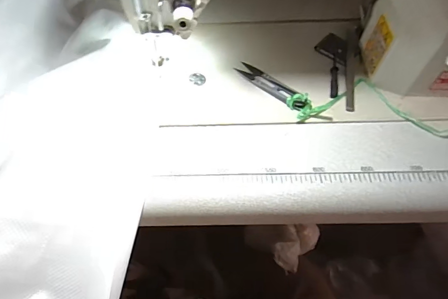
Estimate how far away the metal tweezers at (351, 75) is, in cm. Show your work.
Edge pixels: (352, 29), (349, 111)
Actual span across the view ≈ 10.2 cm
Span in pixels = sqrt((352 - 349)^2 + (111 - 29)^2) = 82 px
Focal length ≈ 360 px
Distance = focal length * actual span / span in pixels = 360 * 10.2 / 82 = 44.8 cm
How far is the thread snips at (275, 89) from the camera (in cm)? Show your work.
Edge pixels: (241, 63), (306, 104)
Actual span across the view ≈ 9.2 cm
Span in pixels = sqrt((306 - 241)^2 + (104 - 63)^2) = 77 px
Distance = focal length * actual span / span in pixels = 360 * 9.2 / 77 = 43.0 cm
